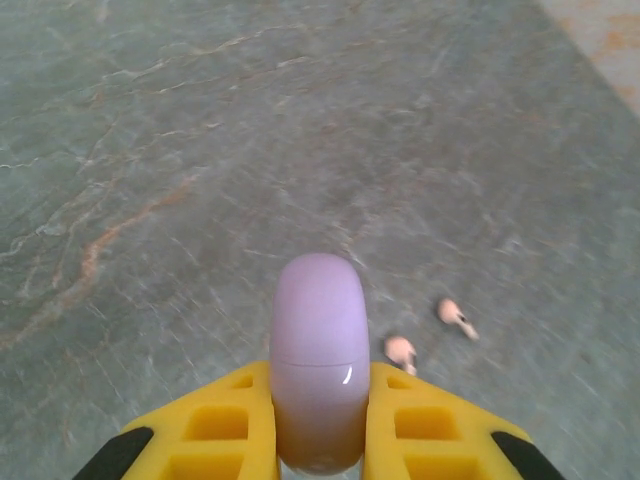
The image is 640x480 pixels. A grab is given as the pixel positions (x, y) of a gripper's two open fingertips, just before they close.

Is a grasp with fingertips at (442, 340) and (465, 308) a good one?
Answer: Yes

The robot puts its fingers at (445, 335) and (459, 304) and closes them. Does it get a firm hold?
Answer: Yes

